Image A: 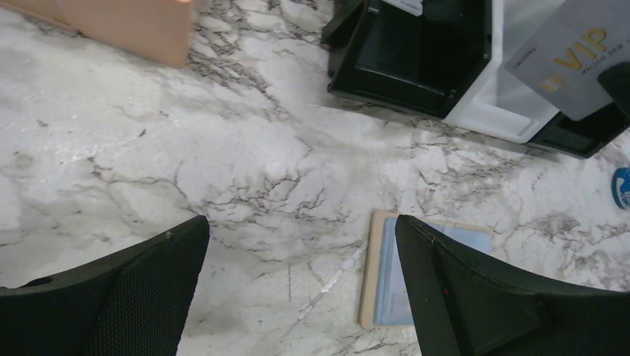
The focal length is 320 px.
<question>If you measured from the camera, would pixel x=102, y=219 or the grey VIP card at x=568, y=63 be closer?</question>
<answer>the grey VIP card at x=568, y=63</answer>
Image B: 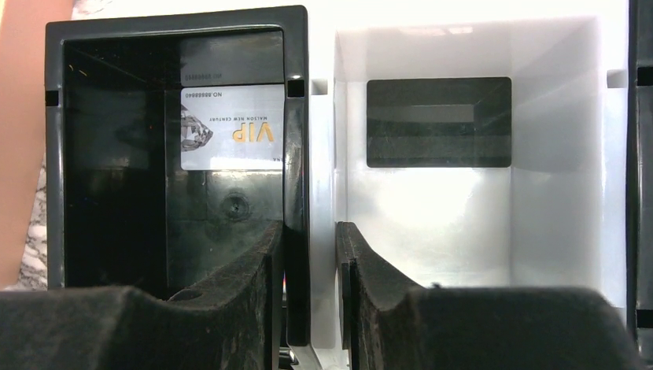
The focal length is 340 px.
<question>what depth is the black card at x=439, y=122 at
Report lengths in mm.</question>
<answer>203 mm from the camera.</answer>
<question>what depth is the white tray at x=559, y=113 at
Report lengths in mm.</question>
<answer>The white tray at x=559, y=113 sits about 152 mm away.</answer>
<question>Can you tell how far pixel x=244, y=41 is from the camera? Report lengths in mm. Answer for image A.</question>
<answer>Looks like 256 mm.</answer>
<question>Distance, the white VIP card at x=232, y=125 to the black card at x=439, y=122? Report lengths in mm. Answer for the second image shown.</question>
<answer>It comes to 129 mm.</answer>
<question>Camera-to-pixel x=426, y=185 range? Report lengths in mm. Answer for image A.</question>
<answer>The camera is 326 mm from pixel x=426, y=185.</answer>
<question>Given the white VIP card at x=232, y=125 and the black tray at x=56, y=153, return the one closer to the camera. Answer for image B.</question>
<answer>The black tray is in front.</answer>
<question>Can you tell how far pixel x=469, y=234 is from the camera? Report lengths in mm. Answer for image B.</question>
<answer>Somewhere near 204 mm.</answer>
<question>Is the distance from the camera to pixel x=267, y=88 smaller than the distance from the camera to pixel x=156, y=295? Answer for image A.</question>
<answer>No.</answer>
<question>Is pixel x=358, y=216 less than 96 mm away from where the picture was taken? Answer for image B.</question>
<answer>No.</answer>
